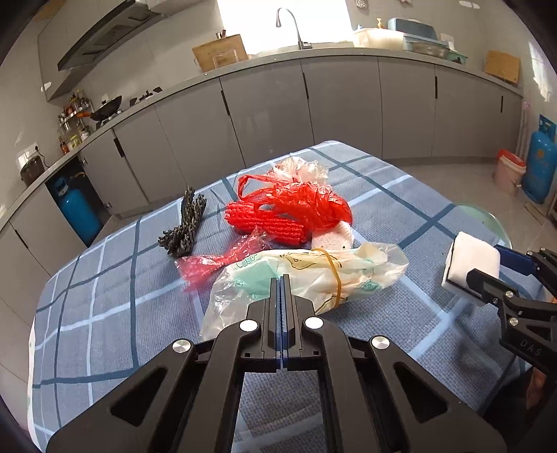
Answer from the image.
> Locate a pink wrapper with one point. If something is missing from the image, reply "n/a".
[222, 258]
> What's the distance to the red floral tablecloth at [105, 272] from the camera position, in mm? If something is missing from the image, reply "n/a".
n/a
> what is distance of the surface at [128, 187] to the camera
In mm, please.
Depth: 1333 millimeters.
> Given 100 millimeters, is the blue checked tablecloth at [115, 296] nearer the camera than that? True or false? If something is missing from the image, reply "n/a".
False
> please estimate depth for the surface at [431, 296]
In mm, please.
Its depth is about 171 millimeters.
